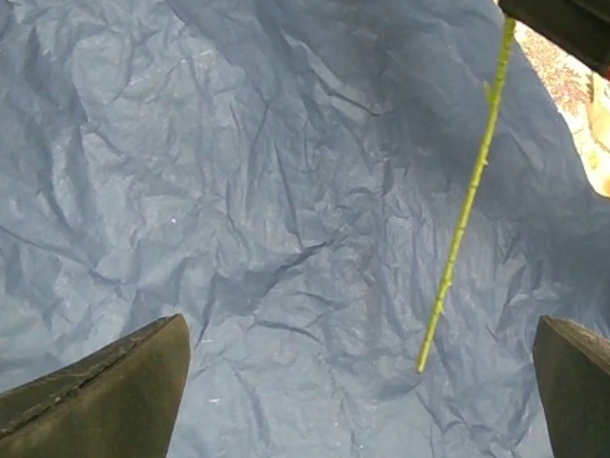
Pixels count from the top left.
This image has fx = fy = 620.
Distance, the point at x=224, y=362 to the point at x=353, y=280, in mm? about 109 mm
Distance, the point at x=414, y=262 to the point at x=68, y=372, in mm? about 373 mm
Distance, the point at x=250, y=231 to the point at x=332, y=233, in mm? about 62 mm
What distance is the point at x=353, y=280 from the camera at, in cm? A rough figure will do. about 43 cm
